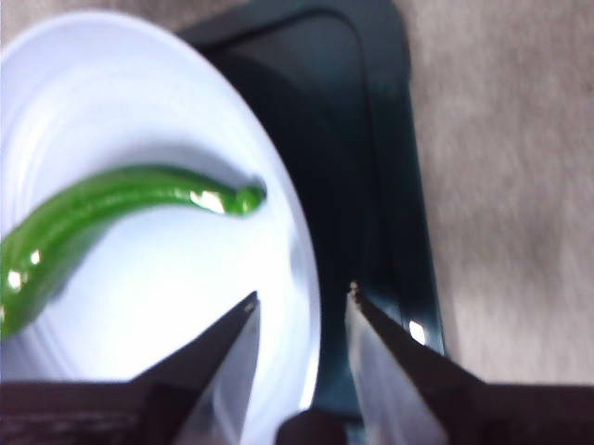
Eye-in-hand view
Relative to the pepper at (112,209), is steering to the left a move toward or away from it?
toward
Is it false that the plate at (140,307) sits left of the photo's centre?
no
